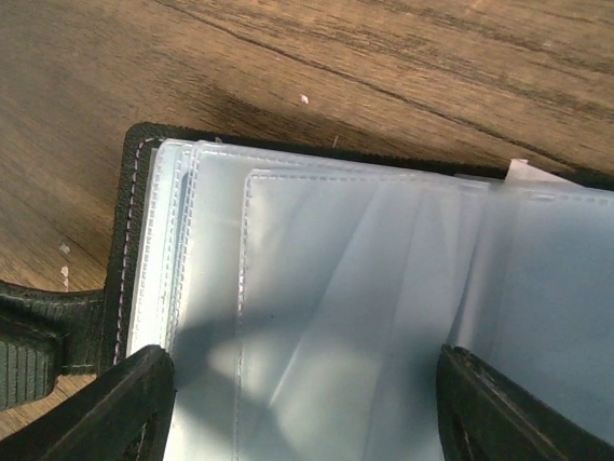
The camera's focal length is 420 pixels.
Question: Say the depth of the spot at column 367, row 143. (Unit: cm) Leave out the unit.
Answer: 10.6

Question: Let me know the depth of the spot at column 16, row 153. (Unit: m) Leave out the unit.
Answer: 0.156

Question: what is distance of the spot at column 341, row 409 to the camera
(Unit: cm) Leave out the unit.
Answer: 9.4

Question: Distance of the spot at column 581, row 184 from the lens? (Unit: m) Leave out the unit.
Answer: 0.089

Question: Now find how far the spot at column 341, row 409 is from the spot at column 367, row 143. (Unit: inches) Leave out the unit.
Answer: 2.5

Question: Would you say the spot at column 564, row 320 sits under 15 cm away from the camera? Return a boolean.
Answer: true

